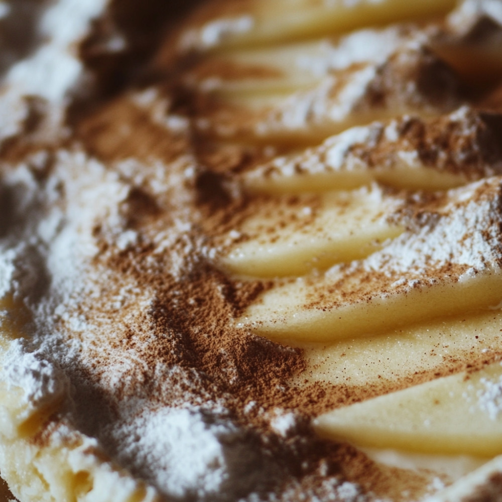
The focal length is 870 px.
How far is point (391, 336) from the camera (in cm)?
13.7
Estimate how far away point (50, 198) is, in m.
0.168
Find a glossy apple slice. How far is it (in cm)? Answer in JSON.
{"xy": [311, 233], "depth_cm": 15.0}
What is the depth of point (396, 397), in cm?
12.8
